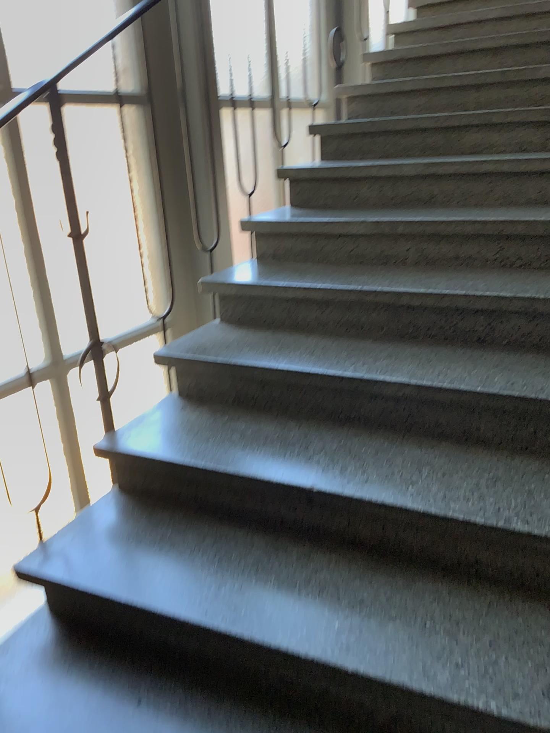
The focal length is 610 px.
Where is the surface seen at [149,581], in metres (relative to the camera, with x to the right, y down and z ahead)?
(-0.28, 0.50, 1.37)

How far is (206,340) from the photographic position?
1.97 metres

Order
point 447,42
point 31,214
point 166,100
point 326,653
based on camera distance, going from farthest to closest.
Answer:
point 447,42
point 166,100
point 31,214
point 326,653

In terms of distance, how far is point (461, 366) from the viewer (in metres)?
1.61

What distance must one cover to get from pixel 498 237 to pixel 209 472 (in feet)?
3.77

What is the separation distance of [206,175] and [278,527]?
1.53 meters

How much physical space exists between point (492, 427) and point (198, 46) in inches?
70.1

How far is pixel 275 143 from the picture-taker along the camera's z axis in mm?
2541

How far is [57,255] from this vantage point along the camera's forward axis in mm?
2139

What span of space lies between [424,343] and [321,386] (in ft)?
1.20

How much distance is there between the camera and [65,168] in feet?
4.98

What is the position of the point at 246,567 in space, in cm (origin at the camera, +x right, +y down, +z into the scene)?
(-6, 48, 139)

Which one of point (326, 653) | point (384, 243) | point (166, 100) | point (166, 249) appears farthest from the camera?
point (166, 249)

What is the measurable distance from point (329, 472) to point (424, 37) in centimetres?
277

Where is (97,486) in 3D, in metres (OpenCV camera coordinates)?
(-0.66, 0.48, 2.26)

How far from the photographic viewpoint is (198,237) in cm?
256

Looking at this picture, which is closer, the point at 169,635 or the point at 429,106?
the point at 169,635

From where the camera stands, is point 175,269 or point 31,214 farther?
point 175,269

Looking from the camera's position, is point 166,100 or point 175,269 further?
point 175,269

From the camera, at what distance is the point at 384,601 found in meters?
1.26

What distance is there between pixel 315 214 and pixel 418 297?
0.77m

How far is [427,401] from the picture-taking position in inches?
60.2

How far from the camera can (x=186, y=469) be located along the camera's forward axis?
1551 millimetres
